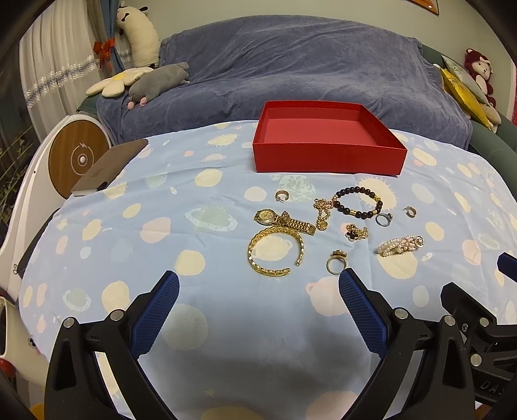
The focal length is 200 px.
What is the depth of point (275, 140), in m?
0.371
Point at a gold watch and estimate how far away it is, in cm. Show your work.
Pixel: (264, 216)
Opposite edges: (255, 214), (315, 226)
Size in the image = √((315 - 255)² + (226 - 214)²) = 61 px
True size ≈ 7.1 cm
Distance from the camera = focal length × true size / size in the image = 200 × 7.1 / 61 = 23.3 cm
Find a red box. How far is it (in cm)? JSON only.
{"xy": [299, 136], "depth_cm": 37.5}
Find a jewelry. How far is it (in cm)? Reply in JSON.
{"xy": [394, 247], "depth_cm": 17.6}
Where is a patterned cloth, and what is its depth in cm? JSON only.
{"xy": [246, 344], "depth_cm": 14.2}
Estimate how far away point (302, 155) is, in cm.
26.9
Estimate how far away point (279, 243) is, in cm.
21.1
